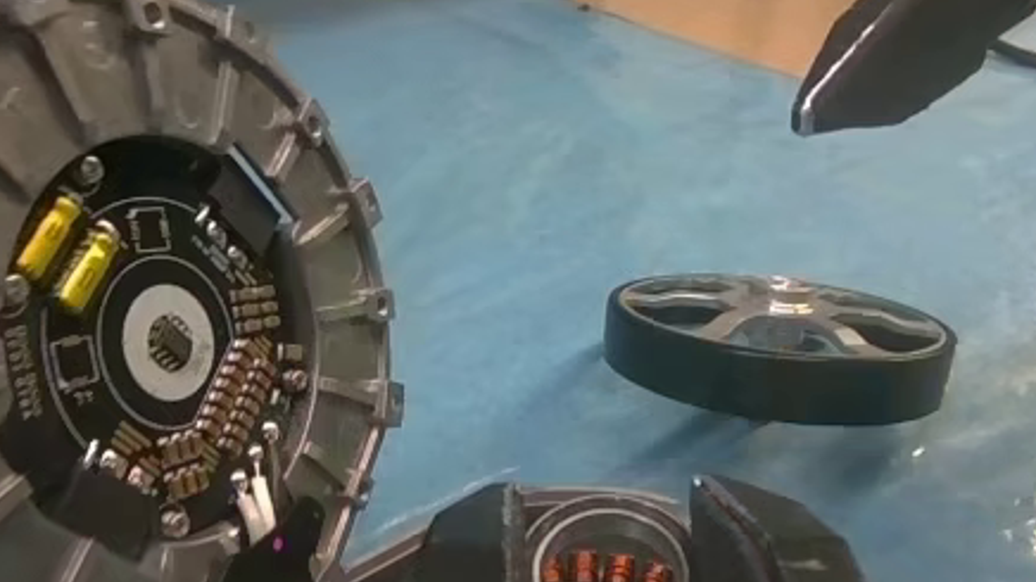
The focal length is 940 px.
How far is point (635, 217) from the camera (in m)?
0.330
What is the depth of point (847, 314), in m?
0.227
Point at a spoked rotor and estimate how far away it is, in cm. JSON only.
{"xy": [780, 345], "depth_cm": 20.7}
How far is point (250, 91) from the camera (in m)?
0.134
